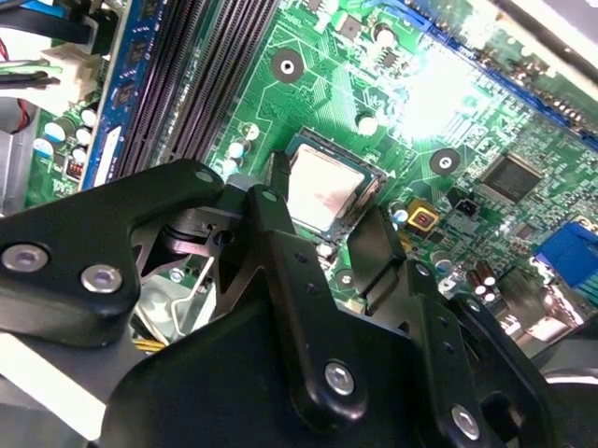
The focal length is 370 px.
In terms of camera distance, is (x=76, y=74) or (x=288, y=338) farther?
(x=76, y=74)

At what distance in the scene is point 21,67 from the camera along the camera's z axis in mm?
112

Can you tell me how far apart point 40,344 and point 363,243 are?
4.54 inches

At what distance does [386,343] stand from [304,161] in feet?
0.29

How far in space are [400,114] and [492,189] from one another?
0.06 metres

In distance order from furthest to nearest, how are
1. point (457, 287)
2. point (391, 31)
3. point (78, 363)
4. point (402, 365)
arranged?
1. point (457, 287)
2. point (391, 31)
3. point (402, 365)
4. point (78, 363)

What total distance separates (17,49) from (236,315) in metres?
0.13

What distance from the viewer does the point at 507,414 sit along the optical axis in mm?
96

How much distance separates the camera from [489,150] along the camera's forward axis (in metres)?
0.15

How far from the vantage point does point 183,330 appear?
0.600 feet

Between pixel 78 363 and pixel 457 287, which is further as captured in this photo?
pixel 457 287

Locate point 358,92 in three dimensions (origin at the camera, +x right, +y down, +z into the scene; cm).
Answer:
(2.3, -5.0, 14.2)

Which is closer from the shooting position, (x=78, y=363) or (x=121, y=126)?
(x=78, y=363)

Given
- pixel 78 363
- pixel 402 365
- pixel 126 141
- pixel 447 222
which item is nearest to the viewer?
pixel 78 363

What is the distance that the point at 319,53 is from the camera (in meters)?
0.14

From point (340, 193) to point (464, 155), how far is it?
5.4 cm

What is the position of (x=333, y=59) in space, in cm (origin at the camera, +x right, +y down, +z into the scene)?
(1.3, -6.0, 13.6)

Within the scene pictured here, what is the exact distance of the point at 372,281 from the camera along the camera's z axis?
0.13m

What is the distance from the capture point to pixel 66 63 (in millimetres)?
119

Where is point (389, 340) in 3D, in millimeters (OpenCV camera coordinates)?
(22, 28, 89)

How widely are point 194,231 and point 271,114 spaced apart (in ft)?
0.21

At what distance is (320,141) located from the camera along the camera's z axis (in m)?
0.15

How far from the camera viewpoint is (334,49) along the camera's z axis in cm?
13.5
